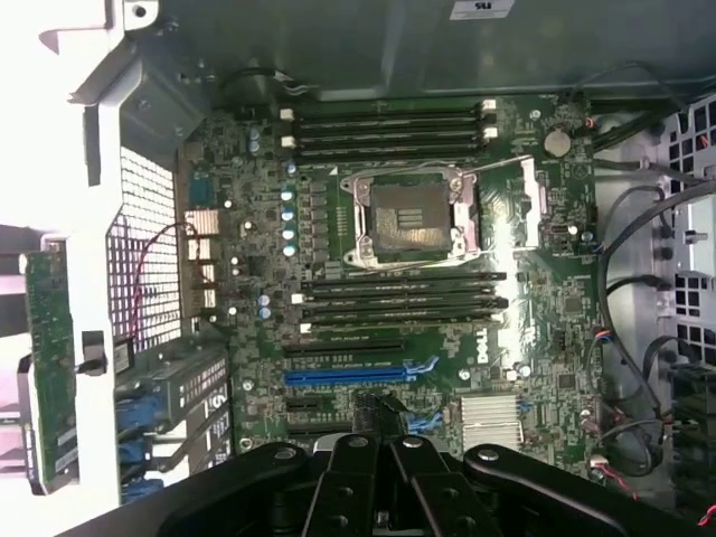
point (421,101) or point (697,380) nearer to camera
Answer:
It's point (697,380).
point (710,224) or point (365,341) nearer to camera
Answer:
It's point (710,224).
point (145,188) or point (423,337) nearer to camera
Answer:
It's point (145,188).
